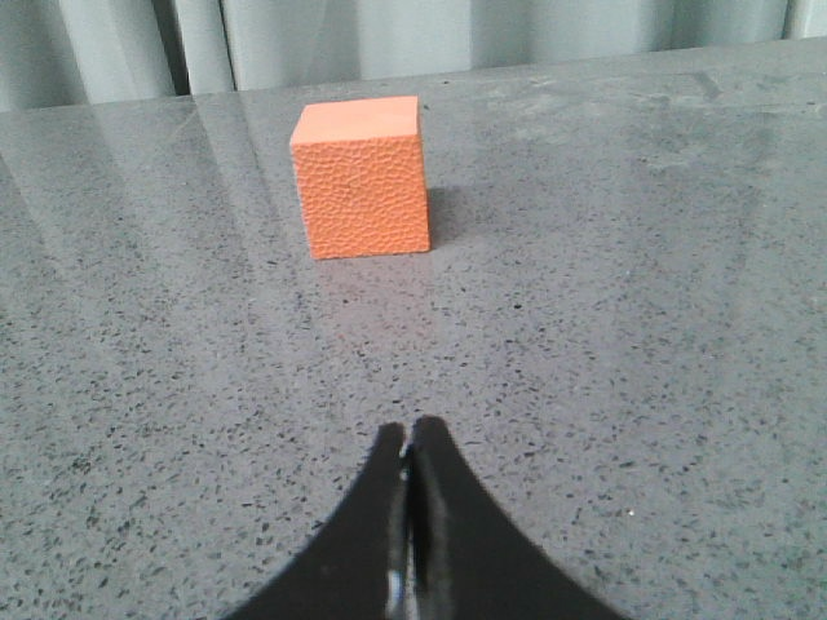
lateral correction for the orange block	left 26 mm
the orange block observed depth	292 mm
